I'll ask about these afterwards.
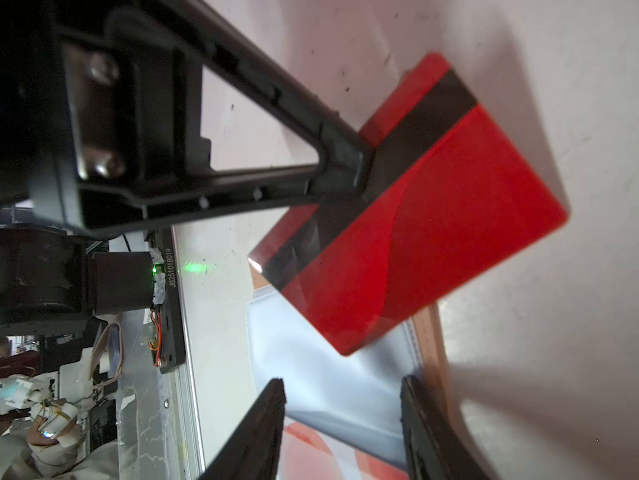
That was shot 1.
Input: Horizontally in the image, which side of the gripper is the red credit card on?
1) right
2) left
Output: 1) right
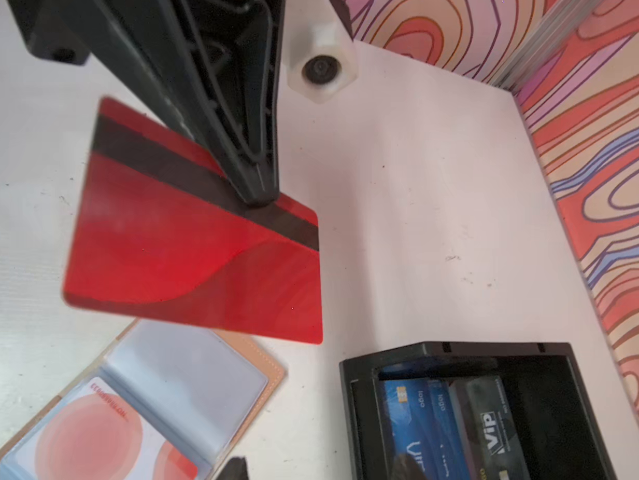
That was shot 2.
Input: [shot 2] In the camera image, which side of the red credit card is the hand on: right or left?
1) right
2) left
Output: 1) right
